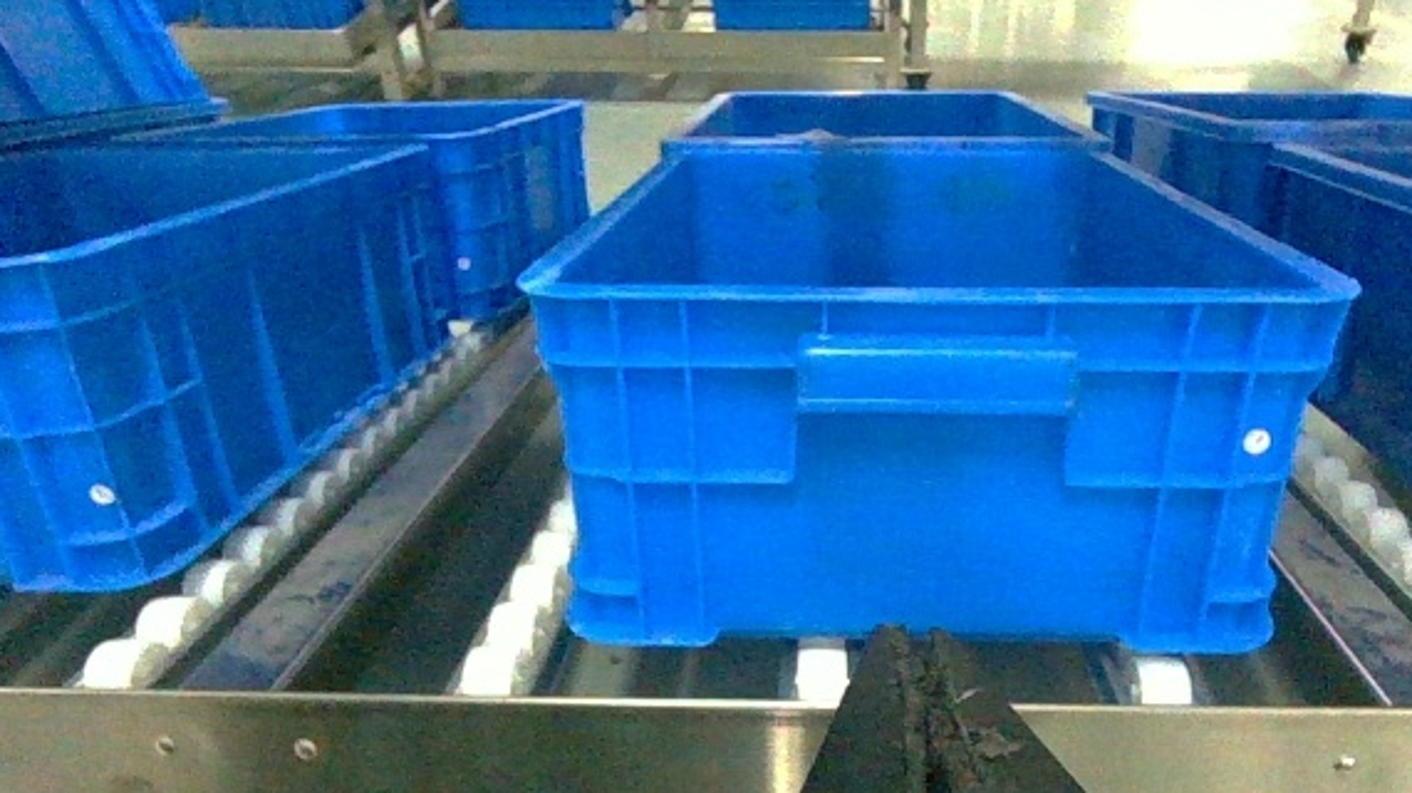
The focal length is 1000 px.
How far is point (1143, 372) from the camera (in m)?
0.377
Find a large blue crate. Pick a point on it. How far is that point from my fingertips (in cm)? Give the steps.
Where the fingertips would meet: pixel (892, 693), depth ≈ 10.1 cm
Large blue crate: pixel (855, 372), depth ≈ 36.7 cm
Ahead = object depth - fingertip depth = 36.7 - 10.1 = 26.6 cm
Right of the fingertips ≈ 1.0 cm
Down from the fingertips ≈ -5.8 cm
Total distance = √(ahead² + right² + down²) = √(26.6² + 1.0² + (-5.8)²) = 27.2 cm
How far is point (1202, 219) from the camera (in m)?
0.516
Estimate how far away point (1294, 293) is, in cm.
36.8
